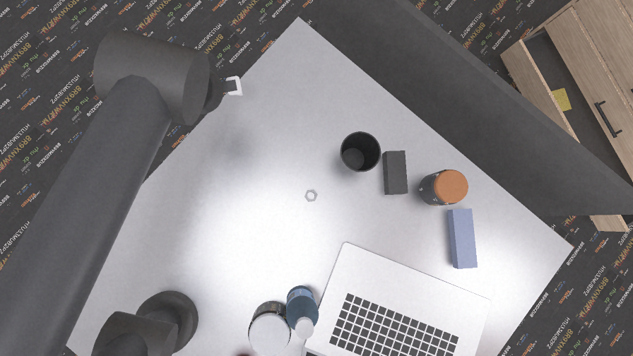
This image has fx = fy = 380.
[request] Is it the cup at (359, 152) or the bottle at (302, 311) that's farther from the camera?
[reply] The cup is more distant.
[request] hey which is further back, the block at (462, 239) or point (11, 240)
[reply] Point (11, 240) is further away.
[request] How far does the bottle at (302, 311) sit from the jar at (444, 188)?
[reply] Around 0.374 m, point to point.
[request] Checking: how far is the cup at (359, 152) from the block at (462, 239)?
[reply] Looks like 0.296 m.
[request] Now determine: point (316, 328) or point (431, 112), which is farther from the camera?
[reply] I'd go with point (431, 112).
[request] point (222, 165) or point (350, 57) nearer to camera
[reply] point (222, 165)
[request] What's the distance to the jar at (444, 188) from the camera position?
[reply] The depth is 0.774 m.
